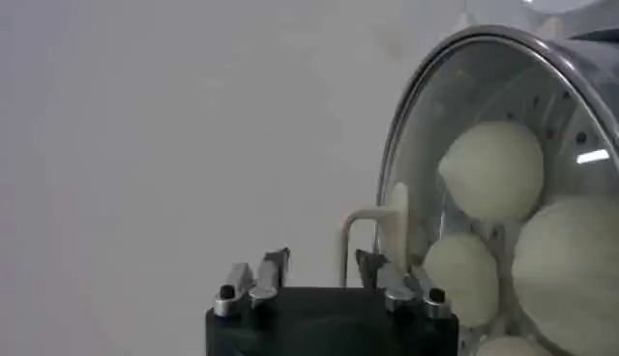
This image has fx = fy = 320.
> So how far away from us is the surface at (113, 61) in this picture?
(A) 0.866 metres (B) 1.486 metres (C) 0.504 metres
C
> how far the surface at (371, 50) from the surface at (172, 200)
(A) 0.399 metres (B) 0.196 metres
A
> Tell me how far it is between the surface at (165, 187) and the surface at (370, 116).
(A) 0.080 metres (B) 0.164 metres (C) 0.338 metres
C
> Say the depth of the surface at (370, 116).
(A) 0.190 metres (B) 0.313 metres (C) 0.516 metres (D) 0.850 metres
C
